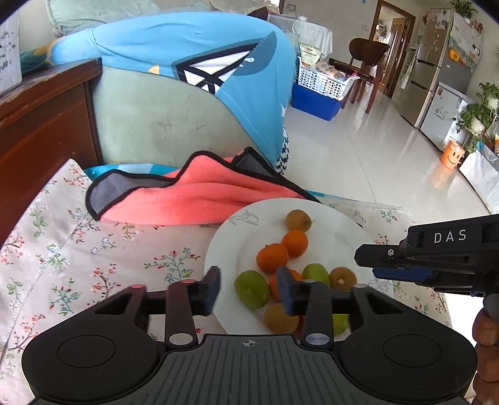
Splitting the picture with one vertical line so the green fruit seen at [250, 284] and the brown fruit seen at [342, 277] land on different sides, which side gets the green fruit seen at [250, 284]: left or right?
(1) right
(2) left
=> 2
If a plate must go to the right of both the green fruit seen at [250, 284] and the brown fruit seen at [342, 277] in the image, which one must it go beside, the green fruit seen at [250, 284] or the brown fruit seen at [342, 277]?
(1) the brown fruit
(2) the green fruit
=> 1
